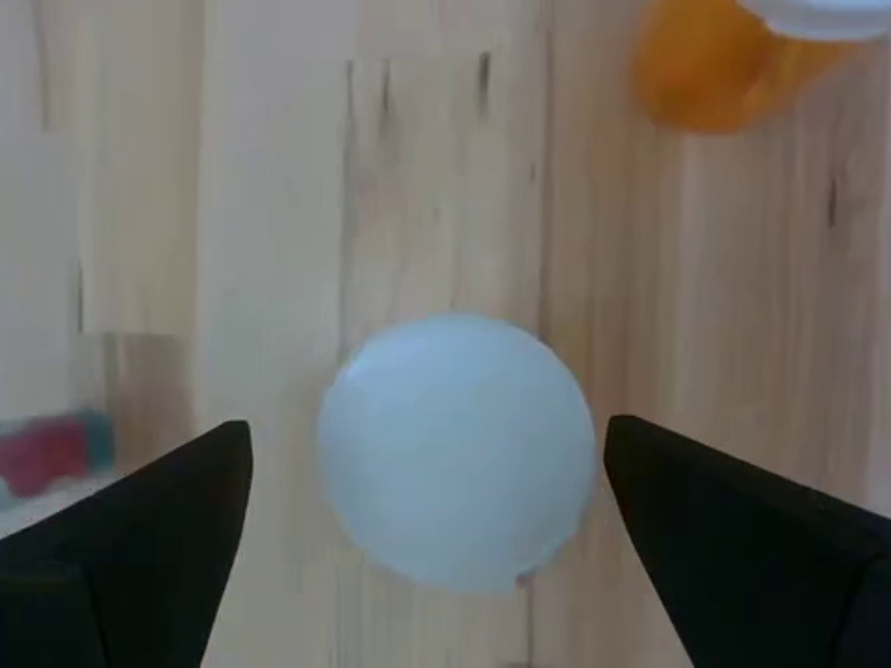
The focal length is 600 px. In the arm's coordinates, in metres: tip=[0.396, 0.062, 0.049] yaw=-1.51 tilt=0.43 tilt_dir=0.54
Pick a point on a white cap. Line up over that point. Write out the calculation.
White cap: pixel (457, 451)
Where the gripper would land: (424, 445)
Error right in the picture ≈ 0.007 m
Error up in the picture ≈ 0.002 m
Picture right, in the arm's axes = (cos(yaw), sin(yaw)) = (cos(-1.51), sin(-1.51)) = (0.061, -0.998)
Picture up, in the arm's axes = (-sin(yaw), cos(yaw)) = (0.998, 0.061)
Move = error right * picture right + error up * picture up = 0.007 * (0.061, -0.998) + 0.002 * (0.998, 0.061) = (0.002, -0.007) m
Target = tip + move = (0.396, 0.062) + (0.002, -0.007) = (0.398, 0.055) m
Length of the move = sqrt(0.002^2 + (-0.007)^2) = 0.007 m
Lined up before the move (within 0.02 m)? 0.007 < 0.02, so yes
